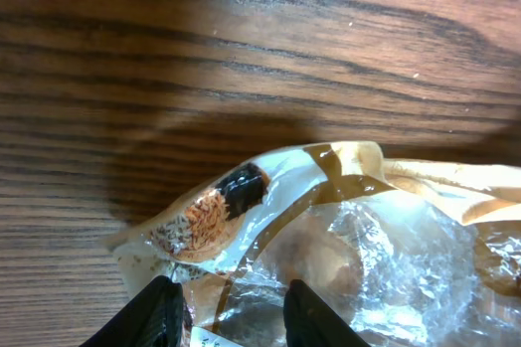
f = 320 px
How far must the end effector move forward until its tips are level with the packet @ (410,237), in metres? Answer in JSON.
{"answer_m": 0.014}
